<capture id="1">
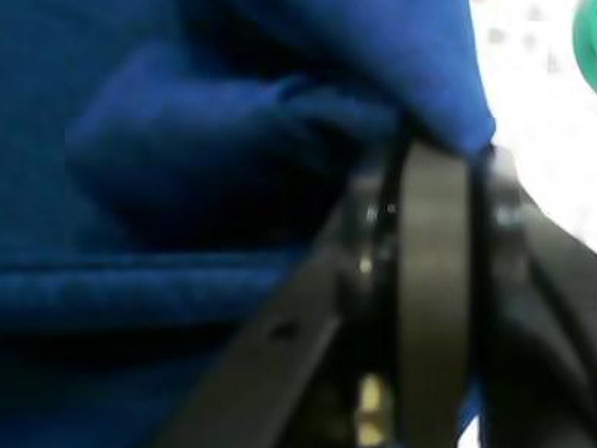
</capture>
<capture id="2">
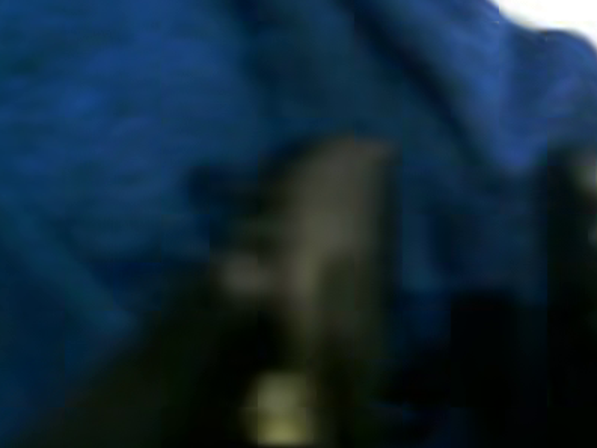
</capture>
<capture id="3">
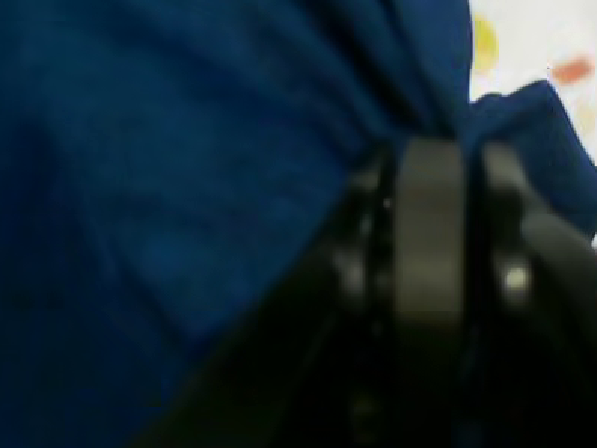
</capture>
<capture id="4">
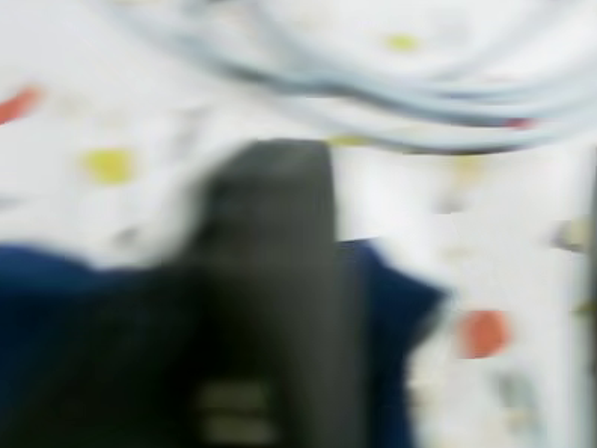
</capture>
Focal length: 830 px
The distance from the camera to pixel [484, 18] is 21 cm.
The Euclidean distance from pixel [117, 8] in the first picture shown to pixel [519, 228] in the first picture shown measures 20 cm.
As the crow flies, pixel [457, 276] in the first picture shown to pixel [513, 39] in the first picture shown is 23 cm.
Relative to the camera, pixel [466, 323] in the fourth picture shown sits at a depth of 19 cm.
